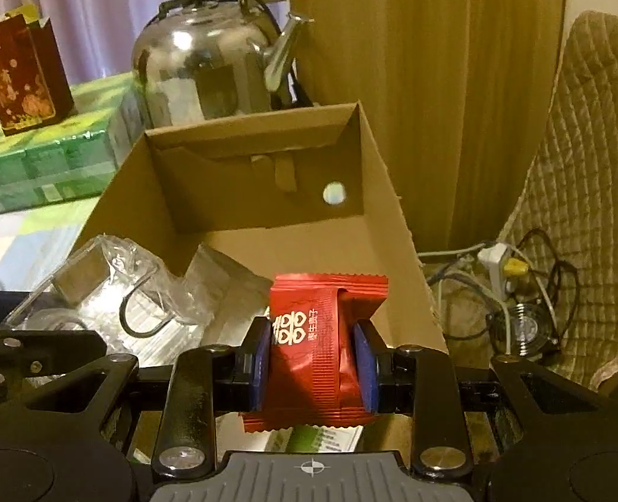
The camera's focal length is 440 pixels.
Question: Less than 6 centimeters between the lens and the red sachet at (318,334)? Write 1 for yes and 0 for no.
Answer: 0

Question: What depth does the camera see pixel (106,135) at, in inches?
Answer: 20.0 inches

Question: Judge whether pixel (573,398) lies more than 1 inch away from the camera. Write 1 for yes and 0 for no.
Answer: 1

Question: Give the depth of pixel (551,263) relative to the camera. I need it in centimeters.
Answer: 70.3 centimeters

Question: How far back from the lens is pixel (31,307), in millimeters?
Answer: 175 millimeters

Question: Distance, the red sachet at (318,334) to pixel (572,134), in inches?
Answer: 26.6 inches

